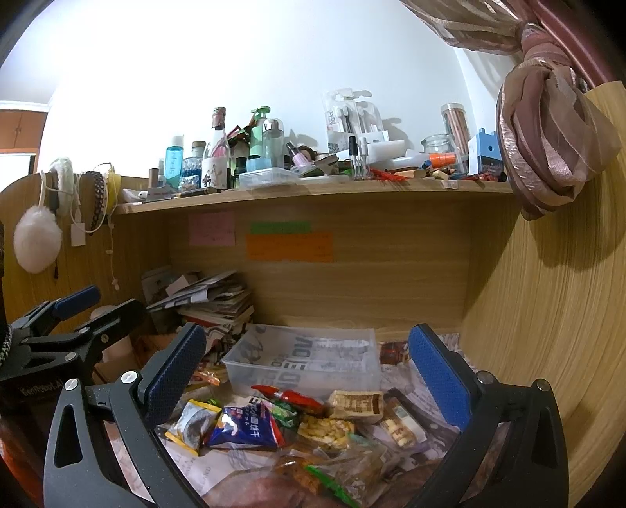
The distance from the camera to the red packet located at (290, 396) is 266 mm.
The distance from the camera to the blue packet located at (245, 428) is 245 mm.
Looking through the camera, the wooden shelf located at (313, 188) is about 299 mm away.
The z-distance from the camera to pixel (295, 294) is 569 mm.
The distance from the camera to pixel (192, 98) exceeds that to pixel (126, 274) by 83 mm.
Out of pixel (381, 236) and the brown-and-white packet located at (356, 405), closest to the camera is the brown-and-white packet located at (356, 405).
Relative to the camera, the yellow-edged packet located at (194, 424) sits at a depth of 239 mm.
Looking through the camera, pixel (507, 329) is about 274 mm away.
